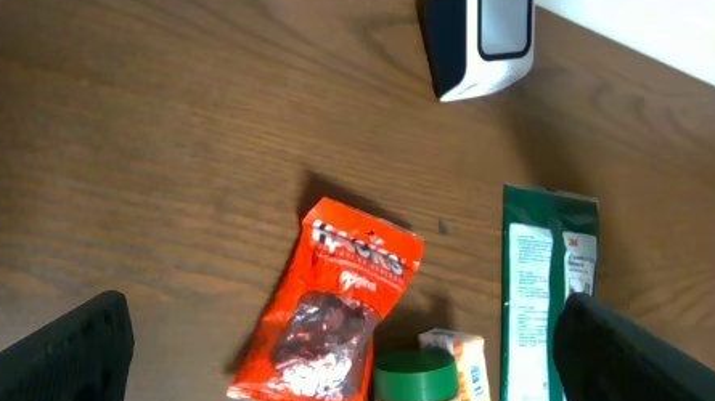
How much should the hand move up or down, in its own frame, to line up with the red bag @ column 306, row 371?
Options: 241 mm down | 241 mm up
241 mm down
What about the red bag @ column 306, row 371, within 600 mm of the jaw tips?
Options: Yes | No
Yes
